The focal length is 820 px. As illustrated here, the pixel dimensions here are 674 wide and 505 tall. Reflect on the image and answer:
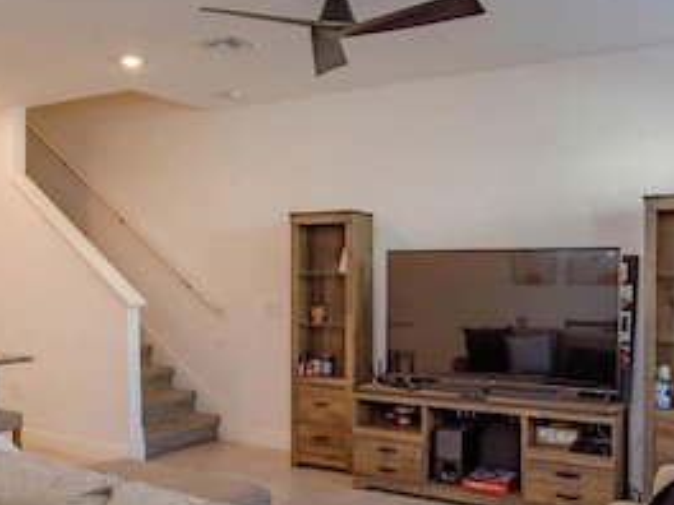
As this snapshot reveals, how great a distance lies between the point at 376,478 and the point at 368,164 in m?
2.20

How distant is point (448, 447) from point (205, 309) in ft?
8.40

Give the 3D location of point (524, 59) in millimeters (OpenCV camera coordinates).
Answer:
(1125, -1157, 5255)

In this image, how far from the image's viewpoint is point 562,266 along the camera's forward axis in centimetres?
482

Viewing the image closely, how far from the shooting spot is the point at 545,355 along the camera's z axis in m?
4.85

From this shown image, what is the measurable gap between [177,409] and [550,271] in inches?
123

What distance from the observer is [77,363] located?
5856 mm

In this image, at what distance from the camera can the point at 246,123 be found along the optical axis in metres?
6.46

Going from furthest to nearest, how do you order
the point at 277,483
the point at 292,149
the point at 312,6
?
the point at 292,149
the point at 277,483
the point at 312,6

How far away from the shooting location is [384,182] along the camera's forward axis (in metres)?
5.85

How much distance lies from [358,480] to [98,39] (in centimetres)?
305

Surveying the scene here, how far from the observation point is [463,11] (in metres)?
3.25

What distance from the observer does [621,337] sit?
4715mm

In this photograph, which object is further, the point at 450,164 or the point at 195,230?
the point at 195,230

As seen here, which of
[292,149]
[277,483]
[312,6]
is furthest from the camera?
[292,149]

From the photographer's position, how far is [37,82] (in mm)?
5502

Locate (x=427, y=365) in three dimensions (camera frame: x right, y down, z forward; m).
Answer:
(0.56, 0.73, 5.24)

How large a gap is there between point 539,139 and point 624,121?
49 centimetres

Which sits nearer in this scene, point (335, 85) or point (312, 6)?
point (312, 6)

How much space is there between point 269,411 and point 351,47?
2866 mm

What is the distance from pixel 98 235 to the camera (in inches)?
287

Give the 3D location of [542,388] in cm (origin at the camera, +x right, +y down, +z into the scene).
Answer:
(119, 81, 489)
